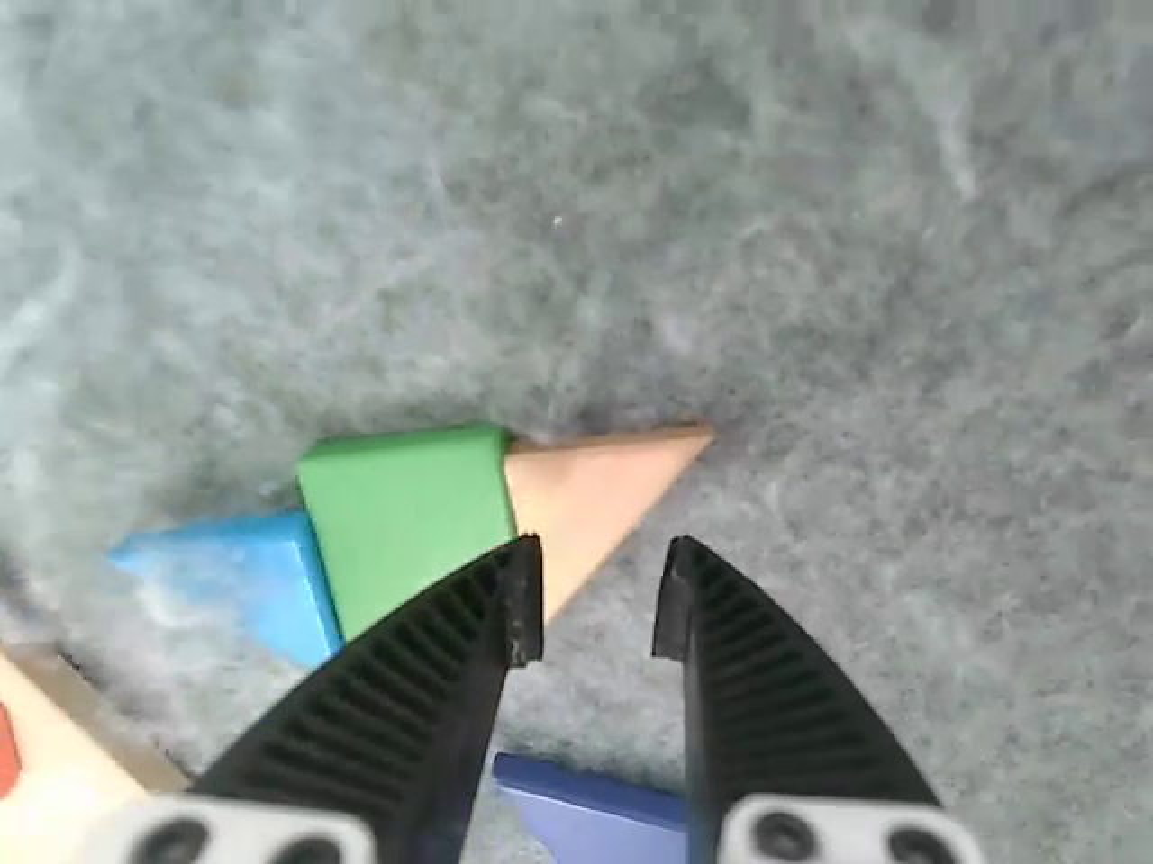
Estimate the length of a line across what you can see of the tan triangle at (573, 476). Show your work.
True size ≈ 2.2 cm
Edges: (536, 443), (631, 528)
Size in pixels = √((631 - 536)² + (528 - 443)²) = 127 px
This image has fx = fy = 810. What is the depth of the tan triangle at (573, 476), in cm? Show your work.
Distance from the camera = focal length · true size / size in pixels = 810 · 2.2 / 127 = 14.0 cm
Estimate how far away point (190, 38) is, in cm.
12.2
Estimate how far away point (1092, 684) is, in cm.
14.7
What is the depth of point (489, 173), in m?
0.126
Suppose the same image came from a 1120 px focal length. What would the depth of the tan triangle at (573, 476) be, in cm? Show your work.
Distance from the camera = focal length · true size / size in pixels = 1120 · 2.2 / 127 = 19.4 cm
